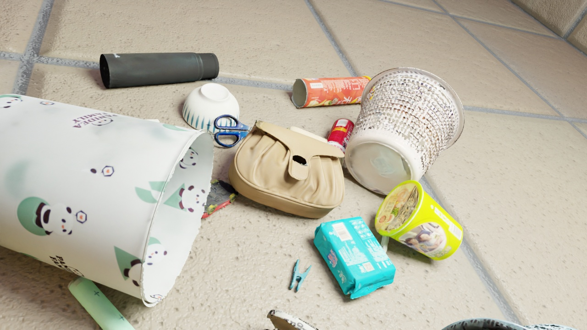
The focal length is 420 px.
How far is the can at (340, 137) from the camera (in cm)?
90.3
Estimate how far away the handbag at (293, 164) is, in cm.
73.9
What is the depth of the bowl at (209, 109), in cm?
86.3
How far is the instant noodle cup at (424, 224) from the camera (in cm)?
74.2
